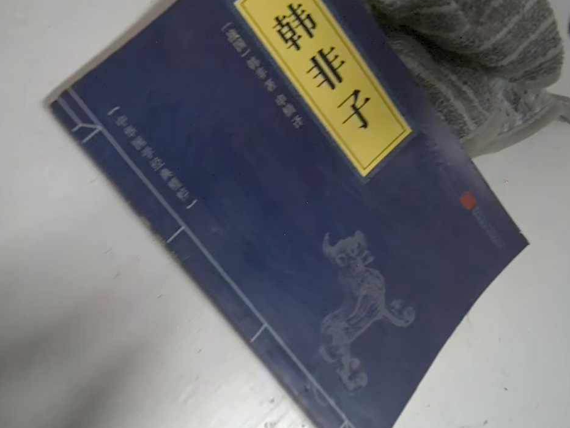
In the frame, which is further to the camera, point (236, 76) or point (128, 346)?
point (236, 76)

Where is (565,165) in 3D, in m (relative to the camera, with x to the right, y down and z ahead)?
(0.164, -0.027, 0.305)

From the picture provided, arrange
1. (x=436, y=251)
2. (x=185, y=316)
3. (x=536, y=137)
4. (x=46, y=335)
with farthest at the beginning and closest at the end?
(x=536, y=137) → (x=436, y=251) → (x=185, y=316) → (x=46, y=335)

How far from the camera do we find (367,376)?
189 millimetres

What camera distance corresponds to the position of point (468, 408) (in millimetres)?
219

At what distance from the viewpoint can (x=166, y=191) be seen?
158 mm

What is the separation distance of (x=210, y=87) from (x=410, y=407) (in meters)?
0.160

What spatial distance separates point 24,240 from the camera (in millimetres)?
131

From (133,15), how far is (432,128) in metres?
0.148

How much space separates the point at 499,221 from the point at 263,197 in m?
0.134

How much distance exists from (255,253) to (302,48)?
8.7 centimetres

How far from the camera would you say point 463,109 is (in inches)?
9.05

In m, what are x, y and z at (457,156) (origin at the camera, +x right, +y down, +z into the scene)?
(0.079, -0.025, 0.228)

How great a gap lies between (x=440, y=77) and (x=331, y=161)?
0.242 feet

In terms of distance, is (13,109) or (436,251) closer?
(13,109)

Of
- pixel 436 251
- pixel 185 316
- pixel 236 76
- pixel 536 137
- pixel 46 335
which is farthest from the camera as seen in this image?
pixel 536 137

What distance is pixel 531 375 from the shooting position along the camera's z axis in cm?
24.4

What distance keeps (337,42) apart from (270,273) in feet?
0.331

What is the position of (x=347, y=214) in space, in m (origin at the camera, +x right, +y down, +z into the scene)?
(0.025, 0.001, 0.196)

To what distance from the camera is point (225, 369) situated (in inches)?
6.30

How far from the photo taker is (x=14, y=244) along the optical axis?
12.9 centimetres

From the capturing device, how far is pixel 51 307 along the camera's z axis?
0.131m

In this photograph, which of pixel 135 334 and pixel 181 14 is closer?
pixel 135 334
